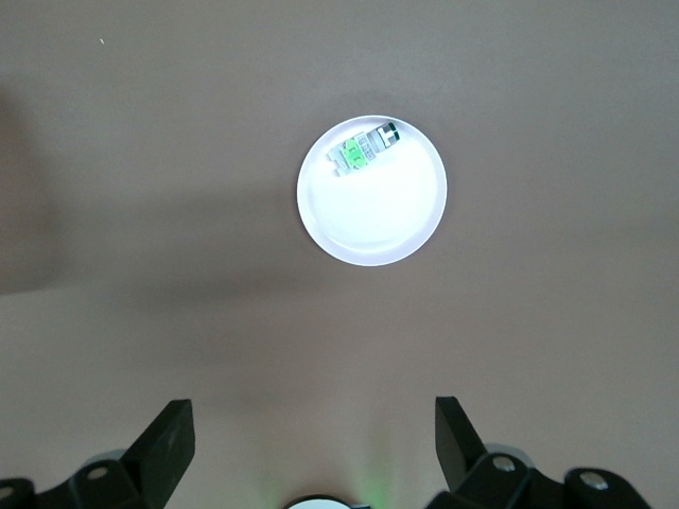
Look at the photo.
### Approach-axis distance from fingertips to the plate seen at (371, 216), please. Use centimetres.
roughly 37.2 centimetres

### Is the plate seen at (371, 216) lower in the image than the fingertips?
no

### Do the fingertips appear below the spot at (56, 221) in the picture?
yes

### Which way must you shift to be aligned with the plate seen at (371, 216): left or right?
right

